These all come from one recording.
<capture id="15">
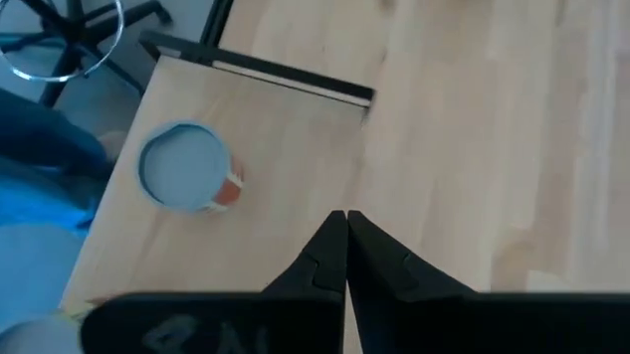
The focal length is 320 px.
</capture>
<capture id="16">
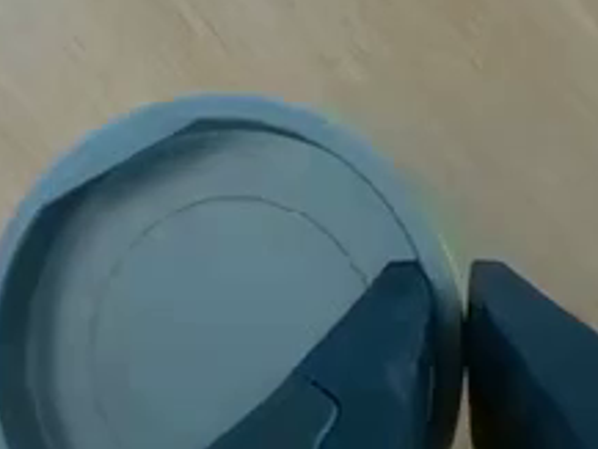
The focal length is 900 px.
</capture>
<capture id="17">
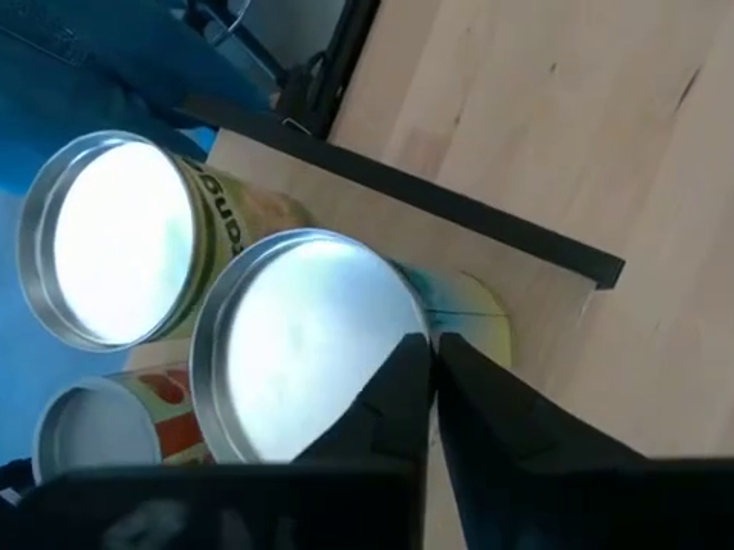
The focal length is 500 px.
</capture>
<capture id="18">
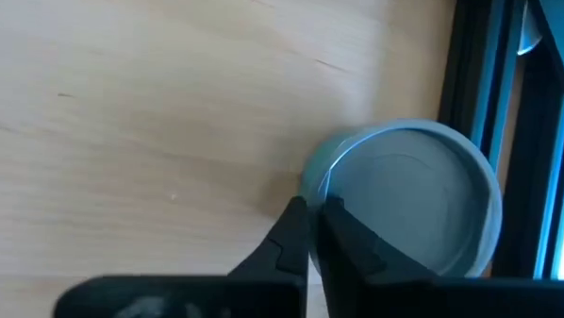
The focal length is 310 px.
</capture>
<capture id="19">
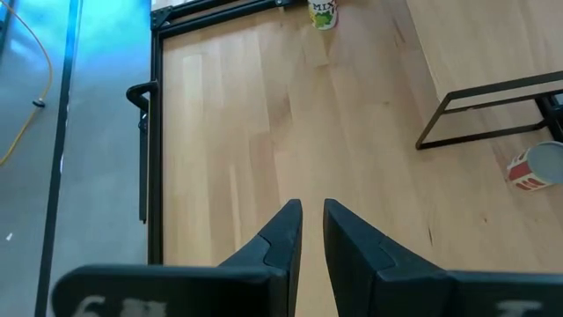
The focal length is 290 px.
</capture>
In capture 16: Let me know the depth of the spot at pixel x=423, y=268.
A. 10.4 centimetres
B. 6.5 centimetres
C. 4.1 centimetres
A

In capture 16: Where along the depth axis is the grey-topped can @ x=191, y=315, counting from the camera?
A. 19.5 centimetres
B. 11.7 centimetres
B

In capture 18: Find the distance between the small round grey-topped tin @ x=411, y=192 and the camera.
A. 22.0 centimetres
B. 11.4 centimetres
B

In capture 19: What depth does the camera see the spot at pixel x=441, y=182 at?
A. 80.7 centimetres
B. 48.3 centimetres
B

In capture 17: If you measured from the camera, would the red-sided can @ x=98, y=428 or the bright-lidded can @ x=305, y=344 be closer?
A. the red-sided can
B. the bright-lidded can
B

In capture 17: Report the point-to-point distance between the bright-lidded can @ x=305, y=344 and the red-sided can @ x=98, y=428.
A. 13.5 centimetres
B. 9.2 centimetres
A

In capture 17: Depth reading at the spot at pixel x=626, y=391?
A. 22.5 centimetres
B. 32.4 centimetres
B

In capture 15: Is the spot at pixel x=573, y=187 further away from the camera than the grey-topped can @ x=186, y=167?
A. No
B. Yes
B

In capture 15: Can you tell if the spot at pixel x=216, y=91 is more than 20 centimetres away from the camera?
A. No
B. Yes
B

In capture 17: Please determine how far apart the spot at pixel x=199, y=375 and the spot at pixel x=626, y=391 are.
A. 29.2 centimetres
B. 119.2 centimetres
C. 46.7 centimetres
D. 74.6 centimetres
A

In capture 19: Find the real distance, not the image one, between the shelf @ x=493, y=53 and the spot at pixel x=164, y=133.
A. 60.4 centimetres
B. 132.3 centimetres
A

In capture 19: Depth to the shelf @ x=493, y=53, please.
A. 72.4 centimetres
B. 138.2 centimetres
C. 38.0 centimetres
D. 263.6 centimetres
C

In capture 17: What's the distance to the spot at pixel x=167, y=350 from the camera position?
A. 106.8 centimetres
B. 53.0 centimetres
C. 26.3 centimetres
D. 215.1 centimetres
C

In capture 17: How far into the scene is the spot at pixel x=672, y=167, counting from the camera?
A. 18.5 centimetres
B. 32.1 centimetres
B

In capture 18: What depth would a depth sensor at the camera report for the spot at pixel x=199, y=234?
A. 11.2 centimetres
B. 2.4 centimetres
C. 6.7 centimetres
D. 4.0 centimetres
A

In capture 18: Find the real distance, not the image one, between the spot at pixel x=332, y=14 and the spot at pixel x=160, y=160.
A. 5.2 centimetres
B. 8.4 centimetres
B

